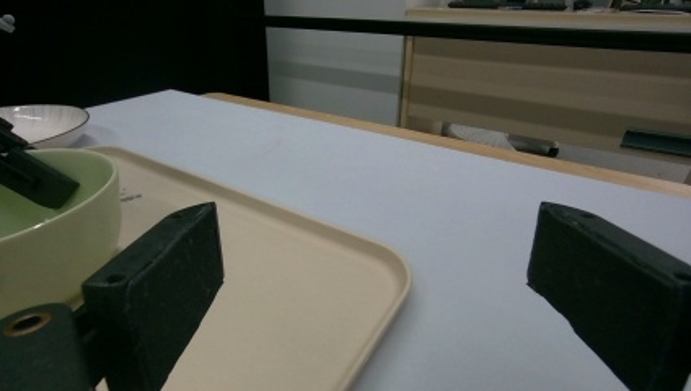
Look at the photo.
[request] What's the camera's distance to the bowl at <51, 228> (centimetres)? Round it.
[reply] 16 cm
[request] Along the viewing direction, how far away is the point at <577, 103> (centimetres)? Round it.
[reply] 116 cm
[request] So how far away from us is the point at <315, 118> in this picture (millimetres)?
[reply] 581 mm
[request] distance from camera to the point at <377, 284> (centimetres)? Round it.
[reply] 22 cm
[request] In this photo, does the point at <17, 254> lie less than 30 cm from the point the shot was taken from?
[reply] yes
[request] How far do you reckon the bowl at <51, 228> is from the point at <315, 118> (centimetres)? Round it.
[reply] 45 cm
